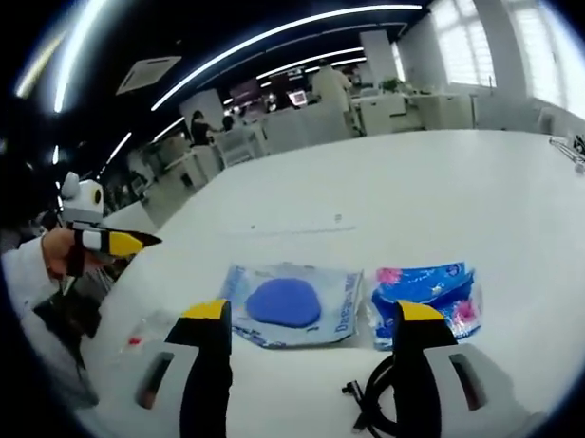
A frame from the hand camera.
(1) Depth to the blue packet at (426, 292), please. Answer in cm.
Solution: 18.8
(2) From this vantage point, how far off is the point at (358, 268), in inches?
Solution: 10.8
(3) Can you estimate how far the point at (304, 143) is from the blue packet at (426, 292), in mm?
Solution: 1028
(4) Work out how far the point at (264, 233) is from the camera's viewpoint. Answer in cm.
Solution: 43.0
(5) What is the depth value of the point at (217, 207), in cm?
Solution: 65.4
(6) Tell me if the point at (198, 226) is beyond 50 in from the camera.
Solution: No
